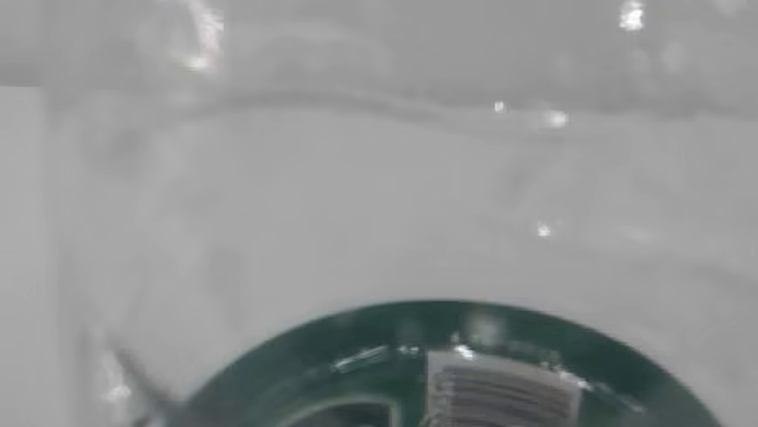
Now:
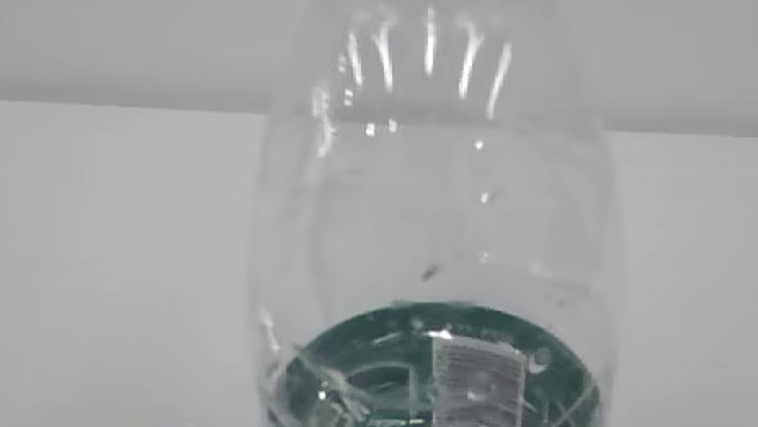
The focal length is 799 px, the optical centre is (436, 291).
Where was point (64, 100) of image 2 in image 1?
out of view
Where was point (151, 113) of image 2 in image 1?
[38, 87]
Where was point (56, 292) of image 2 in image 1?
out of view
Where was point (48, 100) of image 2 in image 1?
out of view
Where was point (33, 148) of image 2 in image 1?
out of view
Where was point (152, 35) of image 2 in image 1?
out of view
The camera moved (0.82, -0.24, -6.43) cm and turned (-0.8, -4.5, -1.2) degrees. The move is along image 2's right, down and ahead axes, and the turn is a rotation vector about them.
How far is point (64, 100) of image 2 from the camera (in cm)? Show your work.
In image 1: out of view, so can't triangulate
Depth by eye ≈ 45.5 cm
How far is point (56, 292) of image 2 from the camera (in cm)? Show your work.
In image 1: out of view, so can't triangulate
Depth by eye ≈ 29.9 cm
